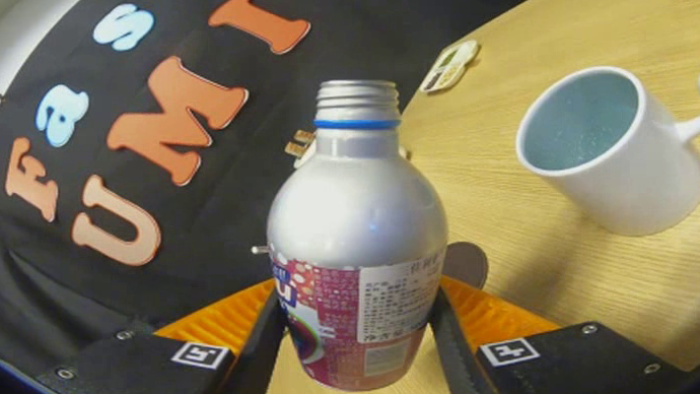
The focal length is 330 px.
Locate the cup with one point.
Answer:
(608,152)

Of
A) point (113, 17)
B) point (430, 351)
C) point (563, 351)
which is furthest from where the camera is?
point (113, 17)

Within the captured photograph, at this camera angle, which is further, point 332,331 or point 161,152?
point 161,152

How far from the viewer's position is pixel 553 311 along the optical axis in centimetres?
14.5

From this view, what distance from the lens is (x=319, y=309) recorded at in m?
0.10

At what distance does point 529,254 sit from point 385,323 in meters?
0.13

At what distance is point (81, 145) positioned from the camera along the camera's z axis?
2.016 ft

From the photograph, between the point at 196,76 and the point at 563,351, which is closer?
the point at 563,351

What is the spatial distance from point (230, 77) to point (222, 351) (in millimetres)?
700

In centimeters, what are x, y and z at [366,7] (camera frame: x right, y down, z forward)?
(4.1, -49.3, 64.3)

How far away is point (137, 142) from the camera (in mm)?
644

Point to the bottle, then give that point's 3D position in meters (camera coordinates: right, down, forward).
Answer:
(356, 233), at (0.002, 0.012, 0.094)

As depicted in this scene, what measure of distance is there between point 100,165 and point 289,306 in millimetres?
789

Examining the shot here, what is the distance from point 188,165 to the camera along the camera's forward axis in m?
0.68

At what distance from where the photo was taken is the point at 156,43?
0.59m

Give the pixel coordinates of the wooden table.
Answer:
[662,294]

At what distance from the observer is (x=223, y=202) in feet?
2.34

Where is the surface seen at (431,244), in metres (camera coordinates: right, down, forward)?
(0.026, 0.017, 0.102)

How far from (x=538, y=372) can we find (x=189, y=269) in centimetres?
82.0

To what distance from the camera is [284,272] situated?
108 millimetres
